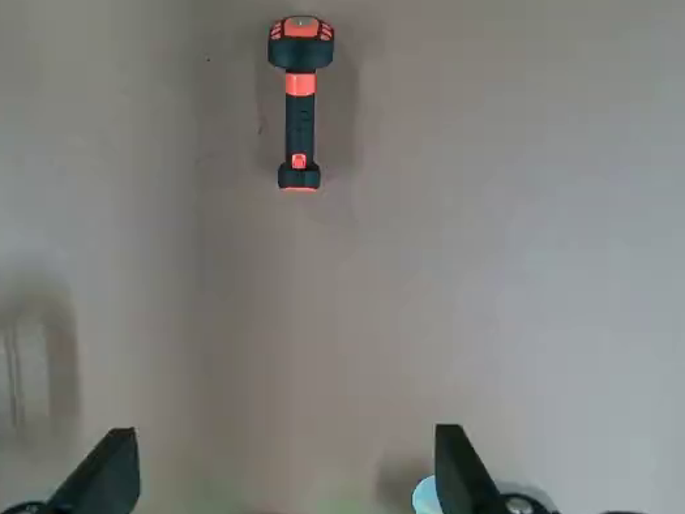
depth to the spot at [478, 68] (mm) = 597
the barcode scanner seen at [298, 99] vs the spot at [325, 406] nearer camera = barcode scanner seen at [298, 99]
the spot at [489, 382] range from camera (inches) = 27
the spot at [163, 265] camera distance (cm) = 63
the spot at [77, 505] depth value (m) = 0.11
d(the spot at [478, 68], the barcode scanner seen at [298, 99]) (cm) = 22
